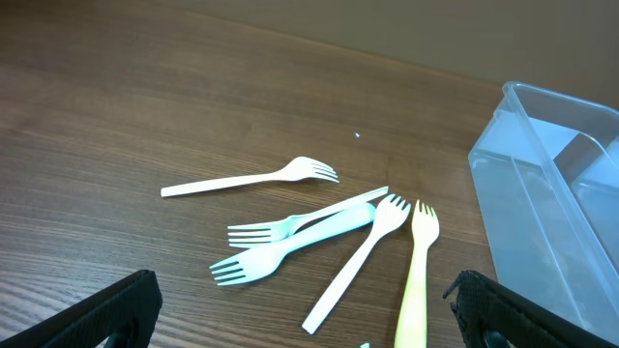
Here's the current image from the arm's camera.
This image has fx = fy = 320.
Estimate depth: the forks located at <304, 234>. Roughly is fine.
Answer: It's about 26 cm away.
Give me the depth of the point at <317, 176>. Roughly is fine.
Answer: Somewhere near 30 cm.
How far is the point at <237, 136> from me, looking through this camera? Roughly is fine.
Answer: Approximately 34 cm.
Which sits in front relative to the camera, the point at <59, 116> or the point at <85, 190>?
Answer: Looks like the point at <85, 190>.
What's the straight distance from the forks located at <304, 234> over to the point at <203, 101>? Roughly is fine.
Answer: It's about 22 cm.
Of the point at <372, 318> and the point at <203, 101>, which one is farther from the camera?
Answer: The point at <203, 101>, I'd say.
